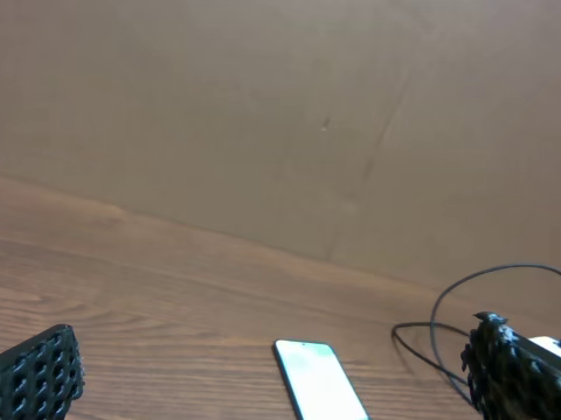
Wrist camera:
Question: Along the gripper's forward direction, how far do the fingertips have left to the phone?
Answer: Looks like 18.0 centimetres.

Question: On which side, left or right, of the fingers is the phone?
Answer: The phone? right.

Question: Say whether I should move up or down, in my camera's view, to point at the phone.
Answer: It has to go down to point at the phone.

